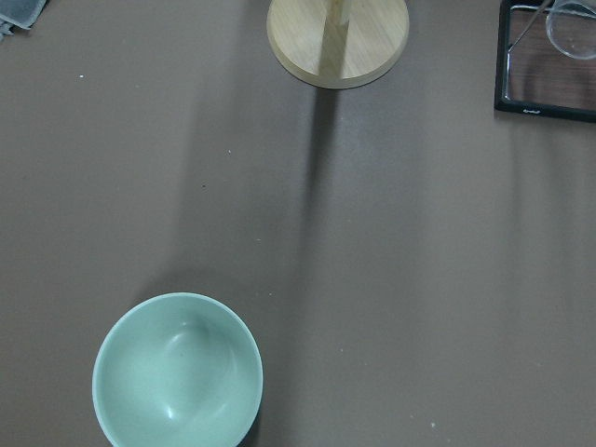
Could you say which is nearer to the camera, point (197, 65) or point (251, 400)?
point (251, 400)

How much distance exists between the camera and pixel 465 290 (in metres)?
0.404

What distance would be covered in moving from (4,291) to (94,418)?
0.151m

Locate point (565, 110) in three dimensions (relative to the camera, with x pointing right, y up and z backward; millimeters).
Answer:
(266, 112, -428)

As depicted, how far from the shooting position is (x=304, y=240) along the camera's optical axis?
0.417 m

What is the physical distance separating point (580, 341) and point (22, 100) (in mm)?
601

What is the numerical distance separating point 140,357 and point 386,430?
227mm

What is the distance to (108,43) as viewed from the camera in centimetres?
46.6

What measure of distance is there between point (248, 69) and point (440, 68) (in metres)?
0.202

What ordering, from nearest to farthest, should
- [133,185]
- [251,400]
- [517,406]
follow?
[251,400]
[517,406]
[133,185]

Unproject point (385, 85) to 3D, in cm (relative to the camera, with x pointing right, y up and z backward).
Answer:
(9.0, 14.3, -45.0)

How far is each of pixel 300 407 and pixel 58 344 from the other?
0.232 m

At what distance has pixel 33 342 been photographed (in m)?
0.401

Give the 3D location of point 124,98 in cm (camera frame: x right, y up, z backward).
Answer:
(-18.4, 13.0, -45.2)

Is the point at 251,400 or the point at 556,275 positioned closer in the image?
the point at 251,400

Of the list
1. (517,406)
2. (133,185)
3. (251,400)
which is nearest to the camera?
(251,400)

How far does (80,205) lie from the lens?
428mm

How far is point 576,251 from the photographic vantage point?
409 mm

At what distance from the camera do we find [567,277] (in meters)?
0.404

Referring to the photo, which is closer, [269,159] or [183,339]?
[183,339]

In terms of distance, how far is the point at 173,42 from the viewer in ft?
1.526

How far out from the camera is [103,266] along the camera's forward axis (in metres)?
0.415

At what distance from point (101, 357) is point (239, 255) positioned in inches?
5.69
